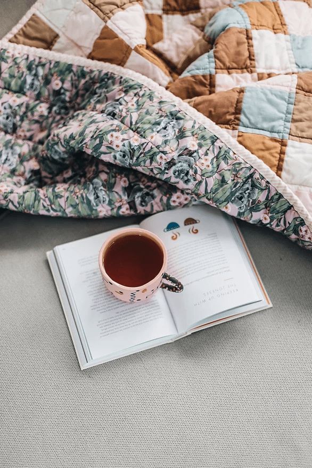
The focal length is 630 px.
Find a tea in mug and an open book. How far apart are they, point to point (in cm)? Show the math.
Tea in mug: pixel (133, 260), depth ~ 86.1 cm
Open book: pixel (165, 311), depth ~ 87.9 cm
Offset in the image plane ~ 8.4 cm
Depth offset = 87.9 - 86.1 = 1.8 cm
Distance = sqrt(offset in the image plane**2 + depth offset**2) = sqrt(8.4**2 + 1.8**2) = 8.6 cm
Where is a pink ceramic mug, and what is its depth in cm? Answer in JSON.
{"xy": [142, 288], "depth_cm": 82.2}
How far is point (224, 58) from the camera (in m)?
0.925
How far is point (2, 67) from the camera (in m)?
0.965
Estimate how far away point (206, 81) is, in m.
0.931
